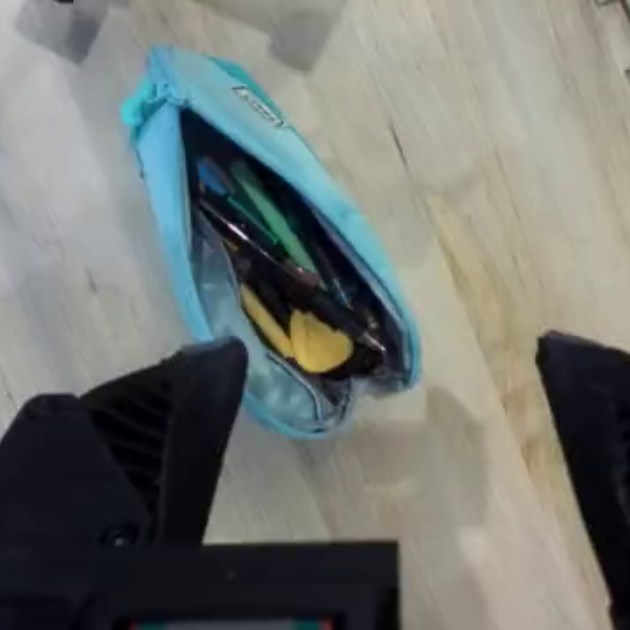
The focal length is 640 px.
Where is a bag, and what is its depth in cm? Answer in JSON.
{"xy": [200, 111], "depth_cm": 30.6}
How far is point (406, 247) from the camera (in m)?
0.43
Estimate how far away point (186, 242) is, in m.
0.31
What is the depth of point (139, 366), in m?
0.38
